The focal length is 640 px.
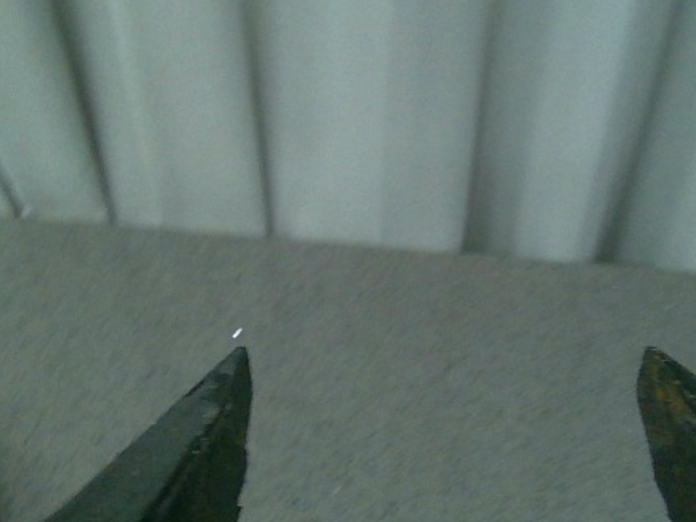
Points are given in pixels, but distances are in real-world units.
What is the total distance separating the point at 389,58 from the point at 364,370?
0.731ft

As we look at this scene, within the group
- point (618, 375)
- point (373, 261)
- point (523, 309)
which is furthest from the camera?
point (373, 261)

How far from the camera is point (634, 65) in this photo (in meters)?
0.441

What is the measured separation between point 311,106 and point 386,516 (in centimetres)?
29.9

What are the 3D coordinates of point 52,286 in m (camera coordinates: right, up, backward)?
(-0.235, -0.020, -0.523)

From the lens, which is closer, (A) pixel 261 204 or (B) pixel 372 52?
(B) pixel 372 52

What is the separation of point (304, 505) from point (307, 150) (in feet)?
0.899

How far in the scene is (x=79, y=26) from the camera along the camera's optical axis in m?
0.485

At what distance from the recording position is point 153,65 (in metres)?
0.473

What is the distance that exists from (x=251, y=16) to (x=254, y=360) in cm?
24.6

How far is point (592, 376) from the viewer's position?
0.440m

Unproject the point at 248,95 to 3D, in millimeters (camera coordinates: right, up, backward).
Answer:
(-75, 126, -484)

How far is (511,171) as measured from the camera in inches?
20.62

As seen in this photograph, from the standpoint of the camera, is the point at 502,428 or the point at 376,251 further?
the point at 376,251

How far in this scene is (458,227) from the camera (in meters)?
0.541

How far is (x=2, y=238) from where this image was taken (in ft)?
1.874

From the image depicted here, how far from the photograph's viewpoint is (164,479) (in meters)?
0.074

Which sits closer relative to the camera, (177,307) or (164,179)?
(177,307)

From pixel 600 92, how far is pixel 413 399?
261mm

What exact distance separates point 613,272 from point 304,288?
0.838 ft

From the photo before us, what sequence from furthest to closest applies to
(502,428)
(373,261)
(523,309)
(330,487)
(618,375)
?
(373,261) → (523,309) → (618,375) → (502,428) → (330,487)

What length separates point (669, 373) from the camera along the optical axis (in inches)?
3.54

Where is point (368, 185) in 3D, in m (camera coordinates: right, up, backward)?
(0.018, 0.063, -0.531)
